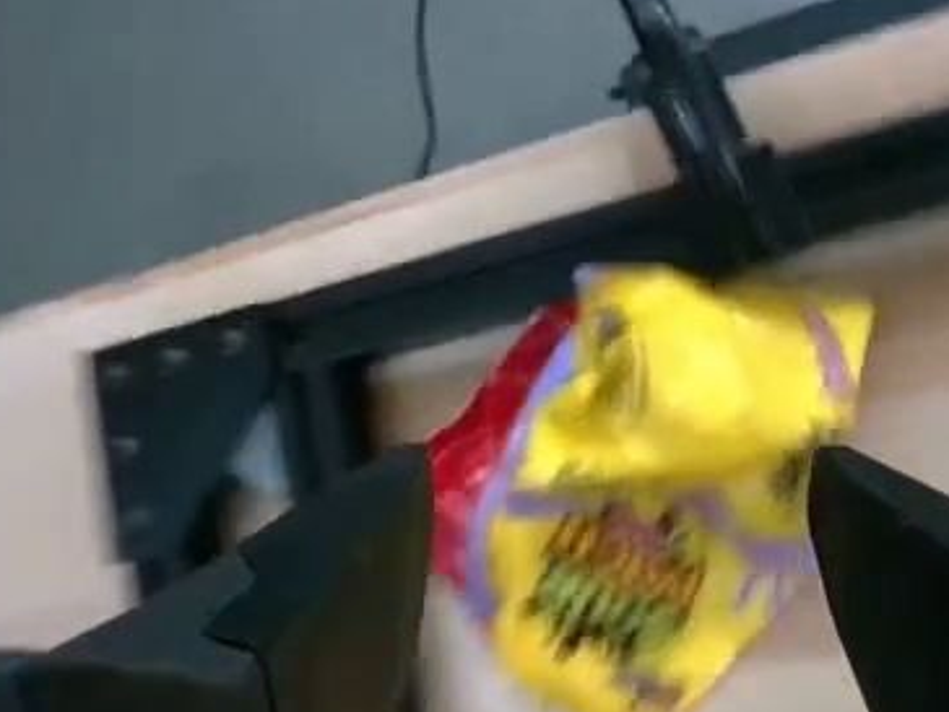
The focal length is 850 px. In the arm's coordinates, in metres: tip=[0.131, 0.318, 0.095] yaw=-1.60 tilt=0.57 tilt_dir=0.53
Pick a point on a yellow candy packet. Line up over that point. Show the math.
Yellow candy packet: pixel (643, 554)
Going straight down, the gripper lands at: (709, 475)
Offset right in the picture ≈ -0.017 m
Offset up in the picture ≈ -0.019 m
Picture right, in the arm's axes = (cos(yaw), sin(yaw)) = (cos(-1.60), sin(-1.60)) = (-0.029, -1.000)
Picture up, in the arm's axes = (-sin(yaw), cos(yaw)) = (1.000, -0.029)
Move = offset right · picture right + offset up · picture up = -0.017 · (-0.029, -1.000) + (-0.019) · (1.000, -0.029) = (-0.019, 0.018) m
New position = tip + move = (0.131, 0.318) + (-0.019, 0.018) = (0.112, 0.336) m
Distance to move = √((-0.019)² + 0.018²) = 0.026 m
Lined up already (within 0.02 m)? 0.026 ≥ 0.02, so no
